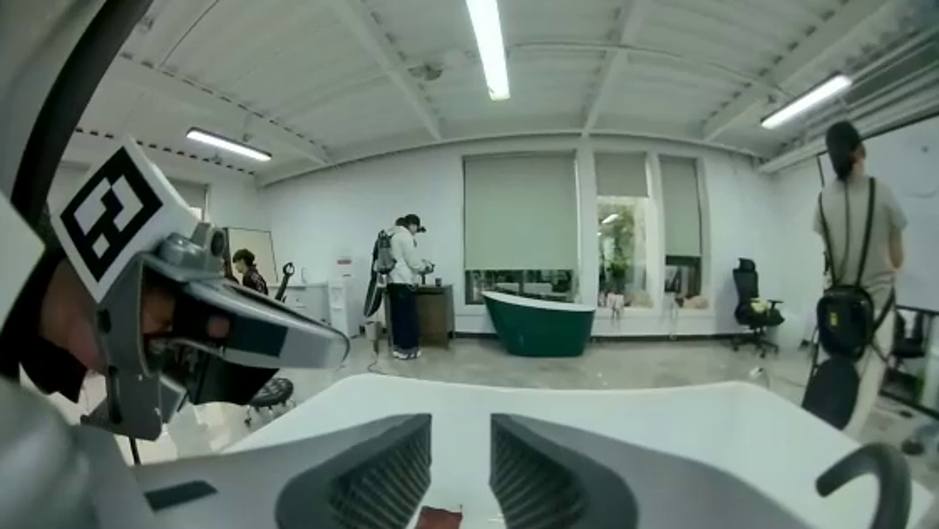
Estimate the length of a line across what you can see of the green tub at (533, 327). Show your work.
Actual size: about 106.1 cm
Opposite edges: (492, 321), (590, 336)
Size in the image = sqrt((590 - 492)^2 + (336 - 321)^2) = 99 px
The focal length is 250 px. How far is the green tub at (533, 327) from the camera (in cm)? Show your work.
Depth = focal length * actual size / size in the image = 250 * 106.1 / 99 = 267.9 cm
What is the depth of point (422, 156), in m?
3.338
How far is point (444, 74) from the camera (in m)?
2.037
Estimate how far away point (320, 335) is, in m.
0.167
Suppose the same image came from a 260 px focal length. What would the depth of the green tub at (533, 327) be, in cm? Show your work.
Depth = focal length * actual size / size in the image = 260 * 106.1 / 99 = 278.6 cm
